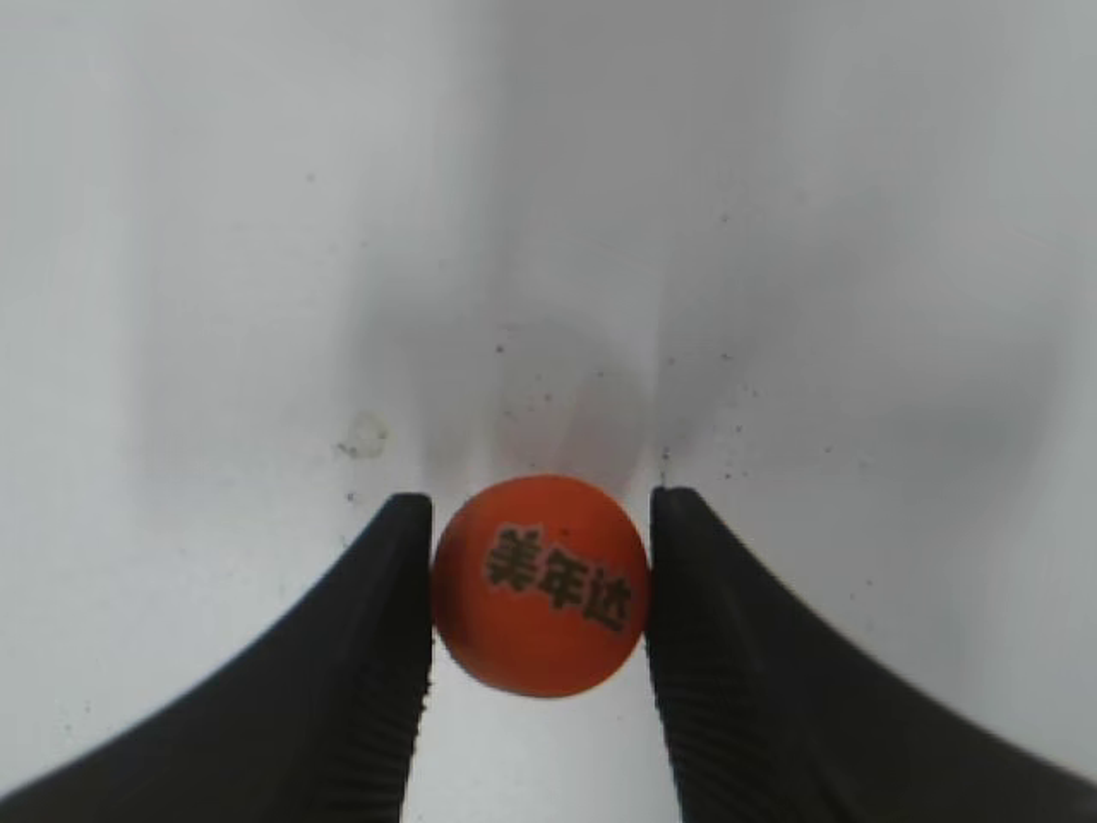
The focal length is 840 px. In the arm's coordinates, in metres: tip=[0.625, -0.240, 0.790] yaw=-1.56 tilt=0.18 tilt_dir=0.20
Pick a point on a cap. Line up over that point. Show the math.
Cap: at (544, 585)
Spot straight below the gripper: (546, 561)
Offset right in the picture: about 0.000 m
Offset up in the picture: about 0.005 m, ignoring height (the point only appears below the landing spot because of the viewpoint)
Picture right, in the arm's axes = (cos(yaw), sin(yaw)) = (cos(-1.56), sin(-1.56)) = (0.011, -1.000)
Picture up, in the arm's axes = (-sin(yaw), cos(yaw)) = (1.000, 0.011)
Move = offset right * picture right + offset up * picture up = 0.000 * (0.011, -1.000) + 0.005 * (1.000, 0.011) = (0.005, 0.000) m
Goal = tip + move = (0.625, -0.240) + (0.005, 0.000) = (0.630, -0.240) m
Length of the move = sqrt(0.005^2 + 0.000^2) = 0.005 m
Already lined up (within 0.02 m)? 0.005 < 0.02, so yes
